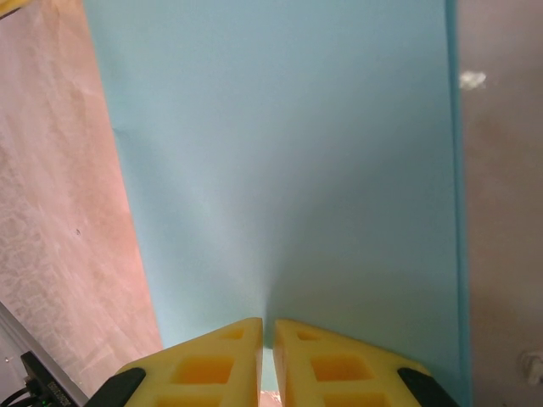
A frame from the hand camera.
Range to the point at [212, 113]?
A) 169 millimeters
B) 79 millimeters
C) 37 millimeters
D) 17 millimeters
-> B)
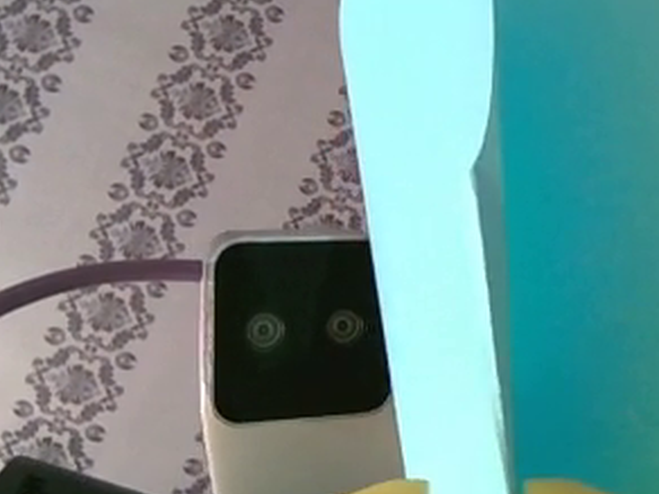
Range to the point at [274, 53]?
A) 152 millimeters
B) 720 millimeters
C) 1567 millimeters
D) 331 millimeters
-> B)
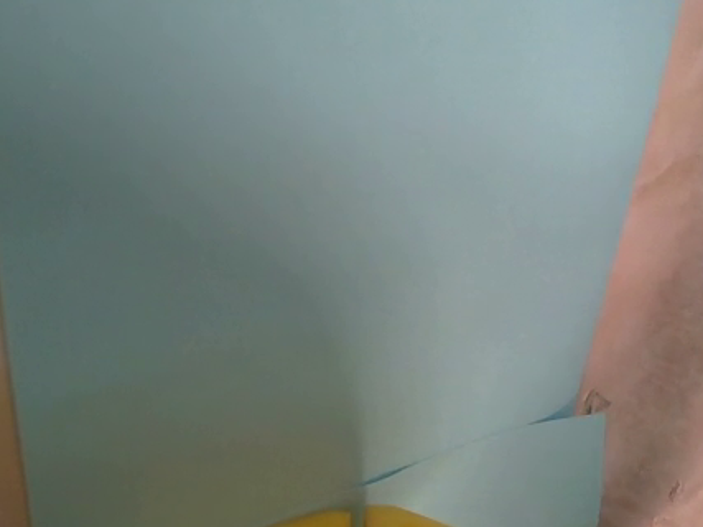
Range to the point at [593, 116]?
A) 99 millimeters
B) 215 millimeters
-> A)
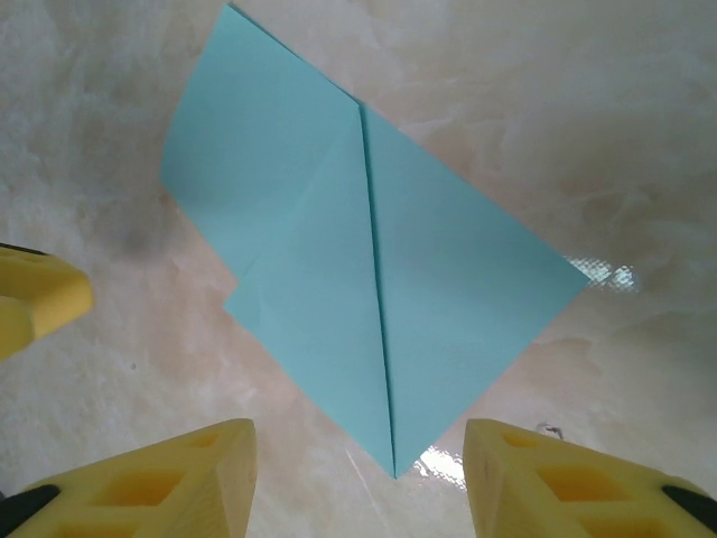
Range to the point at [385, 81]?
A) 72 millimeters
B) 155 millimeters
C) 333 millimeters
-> B)
